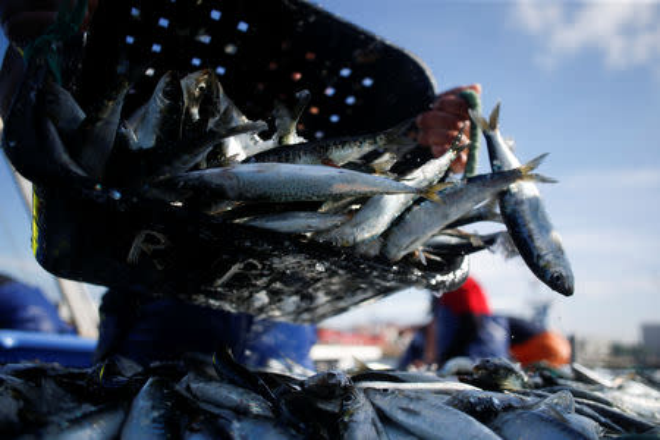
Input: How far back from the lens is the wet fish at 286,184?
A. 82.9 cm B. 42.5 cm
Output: B
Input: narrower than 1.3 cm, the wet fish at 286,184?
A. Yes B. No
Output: B
